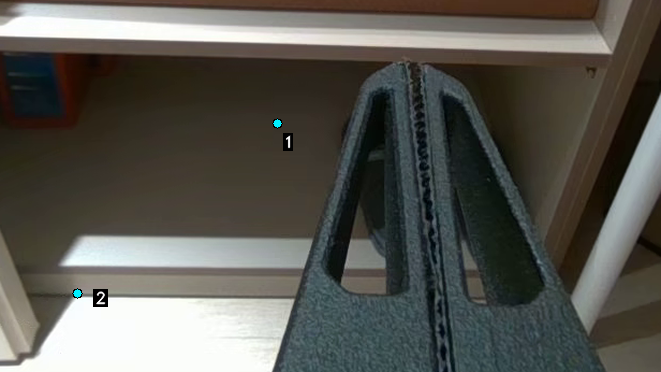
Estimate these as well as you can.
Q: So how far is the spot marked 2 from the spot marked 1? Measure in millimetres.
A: 383 mm
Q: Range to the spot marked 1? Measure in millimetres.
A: 1100 mm
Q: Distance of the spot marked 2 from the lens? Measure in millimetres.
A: 951 mm
